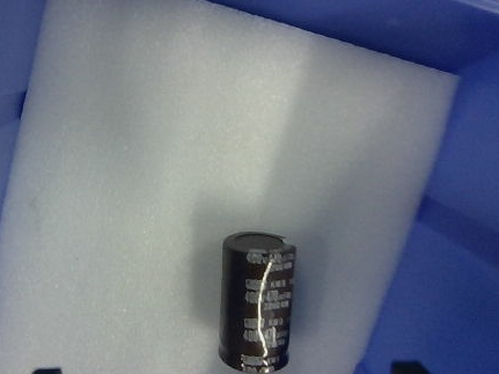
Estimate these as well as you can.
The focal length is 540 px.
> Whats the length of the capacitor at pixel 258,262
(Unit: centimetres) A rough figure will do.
About 6 cm.
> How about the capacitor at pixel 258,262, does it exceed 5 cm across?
No.
